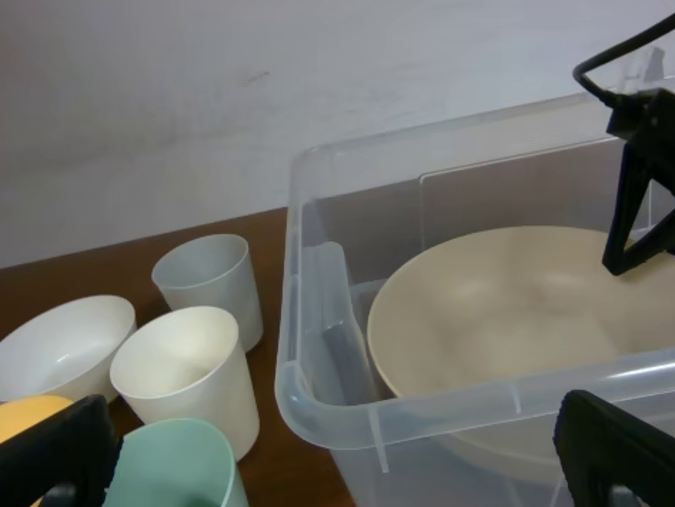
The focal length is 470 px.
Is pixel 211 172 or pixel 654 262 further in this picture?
pixel 211 172

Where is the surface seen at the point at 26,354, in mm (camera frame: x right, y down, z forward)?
(-272, 88, 403)

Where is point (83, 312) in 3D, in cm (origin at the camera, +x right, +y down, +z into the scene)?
(-23.8, 5.5, 43.4)

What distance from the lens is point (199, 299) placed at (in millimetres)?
337

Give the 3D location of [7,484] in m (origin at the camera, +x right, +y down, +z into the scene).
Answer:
(-0.047, 0.033, 0.066)

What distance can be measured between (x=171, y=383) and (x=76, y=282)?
35.8 cm

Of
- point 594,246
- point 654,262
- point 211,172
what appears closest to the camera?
point 654,262

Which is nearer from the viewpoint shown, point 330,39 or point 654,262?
point 654,262

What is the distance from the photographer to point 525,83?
57.6cm

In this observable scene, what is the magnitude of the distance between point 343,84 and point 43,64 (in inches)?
13.77

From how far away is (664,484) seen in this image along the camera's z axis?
0.065m

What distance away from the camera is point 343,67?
1.803 ft

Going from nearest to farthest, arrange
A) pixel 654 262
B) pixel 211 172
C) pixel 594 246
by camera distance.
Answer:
pixel 654 262 < pixel 594 246 < pixel 211 172

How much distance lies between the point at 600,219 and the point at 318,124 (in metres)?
0.337

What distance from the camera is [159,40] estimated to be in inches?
20.69

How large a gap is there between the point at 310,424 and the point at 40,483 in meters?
0.095

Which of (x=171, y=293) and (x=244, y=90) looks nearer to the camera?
(x=171, y=293)

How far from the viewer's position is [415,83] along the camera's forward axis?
22.23 inches

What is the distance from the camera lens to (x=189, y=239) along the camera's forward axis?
2.027 ft

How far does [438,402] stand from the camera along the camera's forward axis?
5.99 inches

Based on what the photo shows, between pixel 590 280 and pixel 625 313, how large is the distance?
0.032 m

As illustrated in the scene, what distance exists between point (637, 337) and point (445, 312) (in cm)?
11.8

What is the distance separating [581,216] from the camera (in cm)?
39.5
